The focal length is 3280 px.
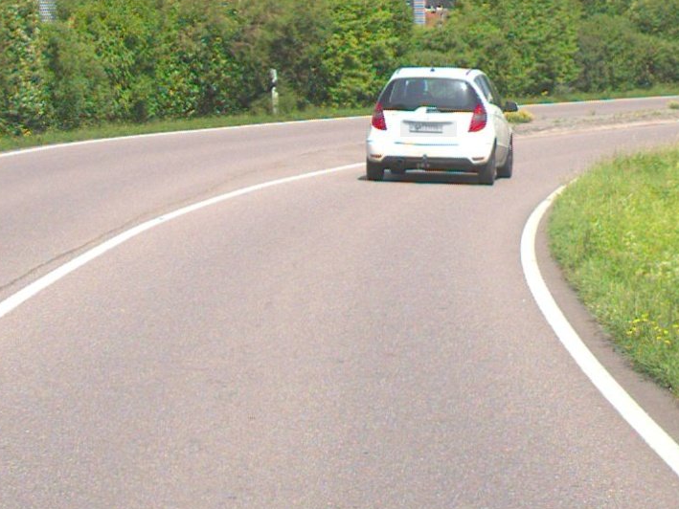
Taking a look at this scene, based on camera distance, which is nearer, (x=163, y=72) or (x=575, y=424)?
(x=575, y=424)

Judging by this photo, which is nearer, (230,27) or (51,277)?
(51,277)

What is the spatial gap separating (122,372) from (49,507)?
17.0ft

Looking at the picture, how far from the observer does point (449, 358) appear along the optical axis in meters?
18.1

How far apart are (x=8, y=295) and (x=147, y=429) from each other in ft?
26.0

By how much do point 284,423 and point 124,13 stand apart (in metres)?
47.7

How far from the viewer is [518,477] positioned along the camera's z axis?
12.9 metres

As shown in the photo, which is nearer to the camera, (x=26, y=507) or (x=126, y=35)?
(x=26, y=507)

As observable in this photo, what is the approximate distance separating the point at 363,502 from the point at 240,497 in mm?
482

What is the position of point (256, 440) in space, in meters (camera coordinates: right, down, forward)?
(-0.35, 0.79, 13.97)

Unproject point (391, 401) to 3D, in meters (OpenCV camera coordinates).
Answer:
(0.25, 0.70, 15.79)

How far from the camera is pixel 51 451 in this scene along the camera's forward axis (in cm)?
1354

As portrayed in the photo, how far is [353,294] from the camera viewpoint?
2300 cm

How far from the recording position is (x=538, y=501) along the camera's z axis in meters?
12.1

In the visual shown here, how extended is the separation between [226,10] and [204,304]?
43.8 meters

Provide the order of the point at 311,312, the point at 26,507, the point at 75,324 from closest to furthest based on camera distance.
the point at 26,507
the point at 75,324
the point at 311,312

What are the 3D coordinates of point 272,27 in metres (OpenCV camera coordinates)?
(-1.37, -4.62, 67.13)

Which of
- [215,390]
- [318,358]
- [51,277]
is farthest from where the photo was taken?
[51,277]

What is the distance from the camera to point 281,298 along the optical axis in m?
22.5

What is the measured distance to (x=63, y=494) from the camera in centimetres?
1215

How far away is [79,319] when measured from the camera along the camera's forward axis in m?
20.5

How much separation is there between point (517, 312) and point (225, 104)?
44.6 meters

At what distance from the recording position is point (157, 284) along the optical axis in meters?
23.7
